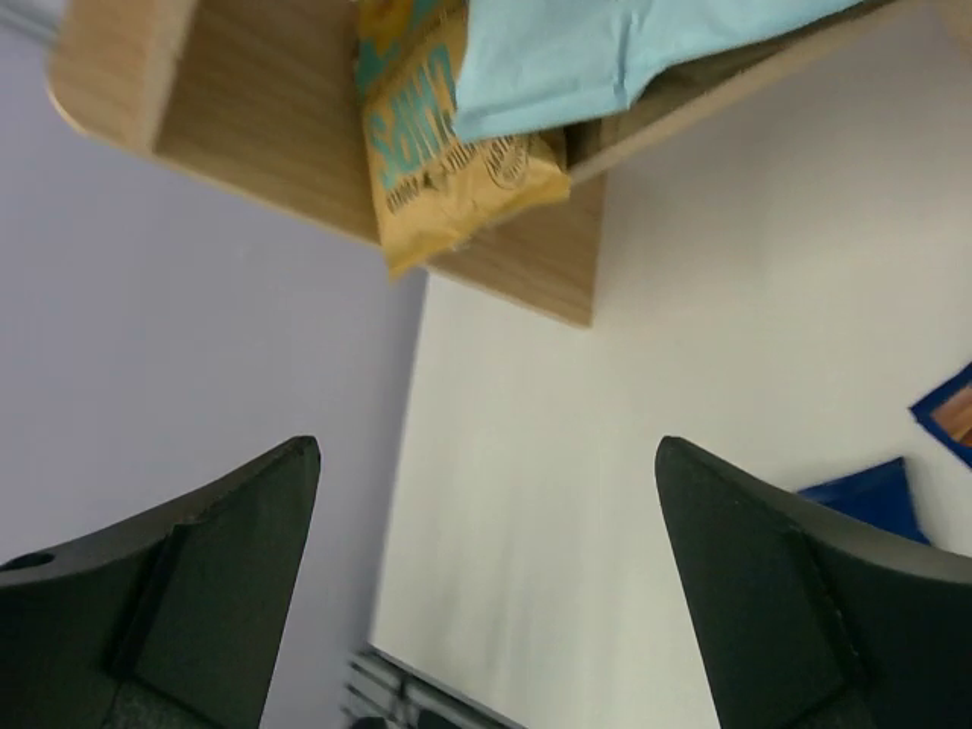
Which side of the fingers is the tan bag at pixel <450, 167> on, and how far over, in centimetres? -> Left: 2.4 centimetres
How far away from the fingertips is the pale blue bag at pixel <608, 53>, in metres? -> 0.197 metres
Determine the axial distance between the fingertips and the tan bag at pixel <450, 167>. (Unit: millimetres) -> 261 millimetres
